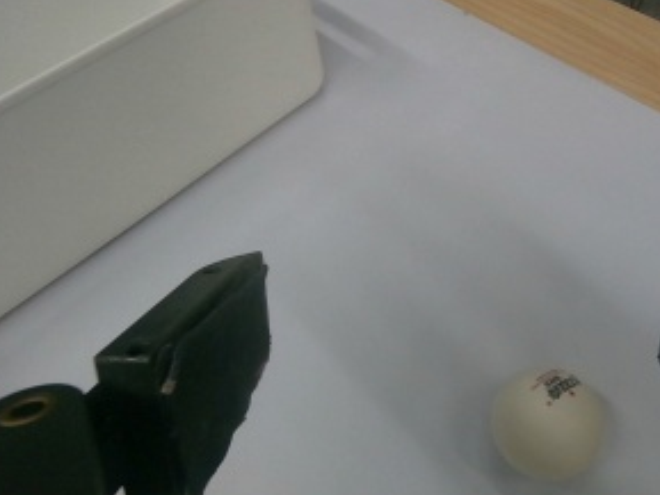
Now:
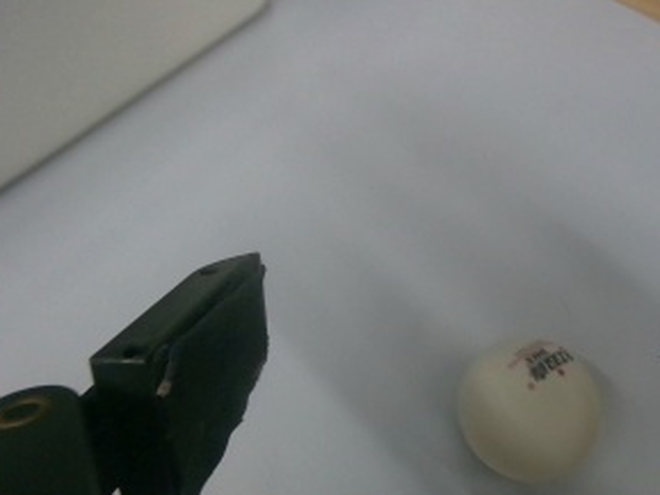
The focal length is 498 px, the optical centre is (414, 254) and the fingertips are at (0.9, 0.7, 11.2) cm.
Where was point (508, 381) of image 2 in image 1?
[530, 400]
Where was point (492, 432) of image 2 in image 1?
[518, 440]
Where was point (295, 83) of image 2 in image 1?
[346, 154]
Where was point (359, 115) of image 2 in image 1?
[398, 181]
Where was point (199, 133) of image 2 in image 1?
[265, 197]
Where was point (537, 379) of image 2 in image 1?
[554, 398]
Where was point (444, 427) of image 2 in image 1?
[476, 441]
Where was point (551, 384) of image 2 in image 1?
[564, 402]
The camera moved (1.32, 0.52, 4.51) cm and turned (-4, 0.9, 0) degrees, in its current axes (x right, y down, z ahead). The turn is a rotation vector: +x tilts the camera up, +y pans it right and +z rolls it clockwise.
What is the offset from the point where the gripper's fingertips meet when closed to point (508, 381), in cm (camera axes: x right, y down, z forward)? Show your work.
Match in image 1: (530, 400)
Lens distortion: small
Corrected for the turn = (530, 400) rotated by (4, -0.9, 0) degrees = (520, 363)
Disparity in y = 363 − 381 = -18 px
Pixels from centre = 363 − 254 = 109 px
Depth = (focal length × move down − pixels from centre × move ahead) / disparity = (498 × 0.52 − 109 × 4.51) / (-18) = (258.96 − 491.59) / (-18) = -232.63 / (-18) = 12.9 cm
Right of the camera = (x − centre x) × depth / focal length = (508 − 414) × 12.9 / 498 = 2.4 cm
Down from the camera = (y − centre y) × depth / focal length = (381 − 254) × 12.9 / 498 = 3.3 cm
Offset = (right, down, depth) − fingertips = (2.4, 3.3, 12.9) − (0.9, 0.7, 11.2) = (1.5, 2.6, 1.7) cm
Would the fingertips close on that exact spot? no
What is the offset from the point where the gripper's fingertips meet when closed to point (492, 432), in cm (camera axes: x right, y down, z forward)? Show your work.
Match in image 1: (518, 440)
Lens distortion: small
Corrected for the turn = (518, 440) rotated by (4, -0.9, 0) degrees = (508, 401)
Disparity in y = 401 − 432 = -31 px
Pixels from centre = 401 − 254 = 147 px
Depth = (focal length × move down − pixels from centre × move ahead) / disparity = (498 × 0.52 − 147 × 4.51) / (-31) = (258.96 − 662.97) / (-31) = -404.01 / (-31) = 13.0 cm
Right of the camera = (x − centre x) × depth / focal length = (492 − 414) × 13.0 / 498 = 2.0 cm
Down from the camera = (y − centre y) × depth / focal length = (432 − 254) × 13.0 / 498 = 4.6 cm
Offset = (right, down, depth) − fingertips = (2.0, 4.6, 13.0) − (0.9, 0.7, 11.2) = (1.1, 3.9, 1.8) cm
Would the fingertips close on that exact spot? no
